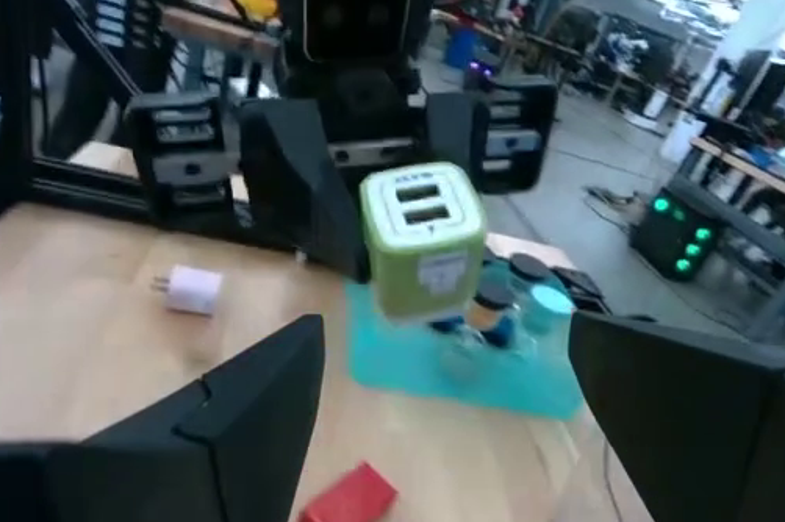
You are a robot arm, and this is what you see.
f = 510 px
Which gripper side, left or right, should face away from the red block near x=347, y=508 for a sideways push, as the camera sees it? right
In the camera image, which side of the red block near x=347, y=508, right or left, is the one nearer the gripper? right
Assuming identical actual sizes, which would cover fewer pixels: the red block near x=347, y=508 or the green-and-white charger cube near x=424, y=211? the red block
